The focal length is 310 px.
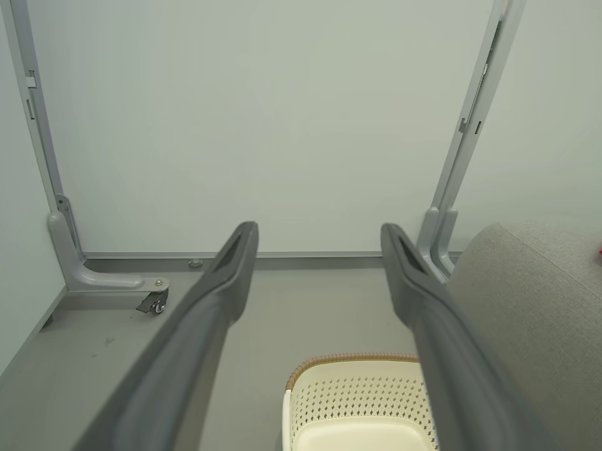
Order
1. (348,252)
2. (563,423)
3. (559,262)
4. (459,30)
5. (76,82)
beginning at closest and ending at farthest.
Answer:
1. (563,423)
2. (559,262)
3. (76,82)
4. (459,30)
5. (348,252)

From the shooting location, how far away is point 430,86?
2.290 feet

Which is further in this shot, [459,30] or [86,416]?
[459,30]

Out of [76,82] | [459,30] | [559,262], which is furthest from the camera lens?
[459,30]

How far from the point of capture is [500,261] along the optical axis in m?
0.568

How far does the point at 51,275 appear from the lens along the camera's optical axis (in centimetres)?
59.2

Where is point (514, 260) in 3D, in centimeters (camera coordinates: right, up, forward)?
(38.8, -6.5, 54.4)

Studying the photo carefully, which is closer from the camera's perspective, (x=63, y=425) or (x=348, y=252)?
(x=63, y=425)

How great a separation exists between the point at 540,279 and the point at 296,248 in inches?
21.56

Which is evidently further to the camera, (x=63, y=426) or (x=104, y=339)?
(x=104, y=339)

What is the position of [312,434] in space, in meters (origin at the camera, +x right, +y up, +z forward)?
(0.020, -0.348, 0.512)

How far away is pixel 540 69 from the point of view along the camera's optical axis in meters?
0.714

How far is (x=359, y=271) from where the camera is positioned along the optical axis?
3.070 ft

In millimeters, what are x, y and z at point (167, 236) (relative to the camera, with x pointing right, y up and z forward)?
(-330, -27, 771)

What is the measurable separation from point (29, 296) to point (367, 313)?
0.697 meters

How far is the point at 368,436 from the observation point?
52.2cm

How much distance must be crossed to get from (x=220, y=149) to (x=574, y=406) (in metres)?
0.761

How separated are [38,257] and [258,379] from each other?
461 mm

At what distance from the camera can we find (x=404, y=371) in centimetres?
50.8

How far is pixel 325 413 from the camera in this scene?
1.706 feet

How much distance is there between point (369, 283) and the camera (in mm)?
892

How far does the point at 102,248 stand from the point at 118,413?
836mm

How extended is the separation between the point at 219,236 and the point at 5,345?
17.35 inches
